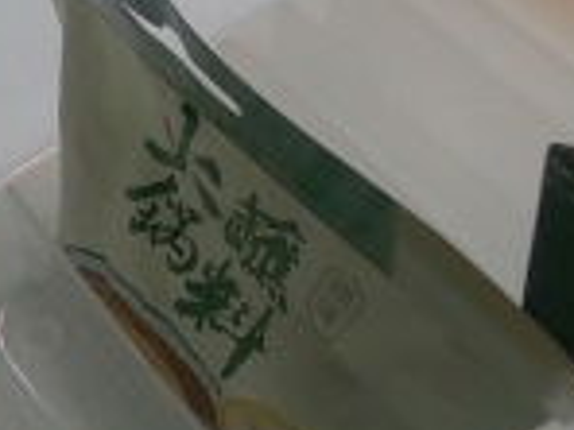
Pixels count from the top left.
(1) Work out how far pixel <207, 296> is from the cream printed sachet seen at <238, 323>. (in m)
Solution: 0.010 meters
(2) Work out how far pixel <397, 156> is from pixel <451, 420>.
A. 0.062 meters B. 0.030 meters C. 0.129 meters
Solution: C. 0.129 meters
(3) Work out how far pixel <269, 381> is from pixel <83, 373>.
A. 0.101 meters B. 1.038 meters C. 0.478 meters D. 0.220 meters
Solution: A. 0.101 meters
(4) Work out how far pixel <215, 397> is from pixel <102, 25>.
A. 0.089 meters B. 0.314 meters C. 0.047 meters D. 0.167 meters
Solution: A. 0.089 meters
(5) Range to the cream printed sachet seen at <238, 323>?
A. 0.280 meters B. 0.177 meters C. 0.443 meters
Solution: B. 0.177 meters
